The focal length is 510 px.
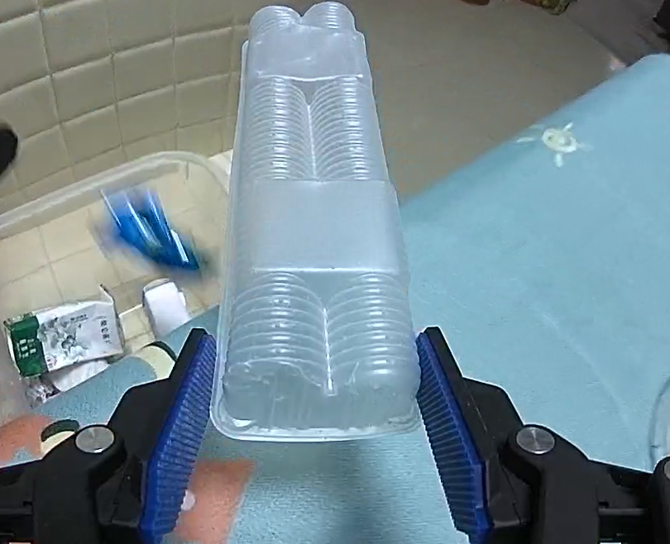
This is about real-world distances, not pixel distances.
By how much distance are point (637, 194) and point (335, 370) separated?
0.248 m

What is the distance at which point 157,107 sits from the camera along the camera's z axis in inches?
19.75

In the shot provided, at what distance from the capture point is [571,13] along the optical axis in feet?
7.236

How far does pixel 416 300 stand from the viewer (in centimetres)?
19.7

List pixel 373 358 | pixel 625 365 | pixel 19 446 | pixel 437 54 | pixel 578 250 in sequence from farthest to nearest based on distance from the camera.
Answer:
pixel 437 54
pixel 578 250
pixel 625 365
pixel 19 446
pixel 373 358

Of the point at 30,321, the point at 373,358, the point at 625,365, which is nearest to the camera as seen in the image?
the point at 373,358

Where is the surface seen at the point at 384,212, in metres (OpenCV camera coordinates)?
(0.013, -0.015, 0.131)

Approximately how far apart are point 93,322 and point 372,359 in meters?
0.381

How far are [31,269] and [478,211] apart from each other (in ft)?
1.274

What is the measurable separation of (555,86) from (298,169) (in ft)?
6.354

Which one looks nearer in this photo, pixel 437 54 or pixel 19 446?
pixel 19 446

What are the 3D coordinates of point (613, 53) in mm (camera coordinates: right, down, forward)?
(1387, -1036, 2072)

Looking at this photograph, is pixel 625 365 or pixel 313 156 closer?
pixel 313 156

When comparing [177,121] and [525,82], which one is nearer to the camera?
[177,121]

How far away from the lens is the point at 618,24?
231.4 cm

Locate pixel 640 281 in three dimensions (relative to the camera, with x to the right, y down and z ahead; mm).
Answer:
(157, 8, 229)

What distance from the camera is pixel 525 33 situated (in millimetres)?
1927

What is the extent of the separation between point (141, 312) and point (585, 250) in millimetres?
404

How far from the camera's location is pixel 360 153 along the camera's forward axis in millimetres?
142

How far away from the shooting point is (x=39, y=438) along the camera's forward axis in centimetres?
14.0

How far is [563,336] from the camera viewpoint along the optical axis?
20.2 centimetres

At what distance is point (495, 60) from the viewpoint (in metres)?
1.735

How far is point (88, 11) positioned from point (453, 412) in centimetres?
43.9
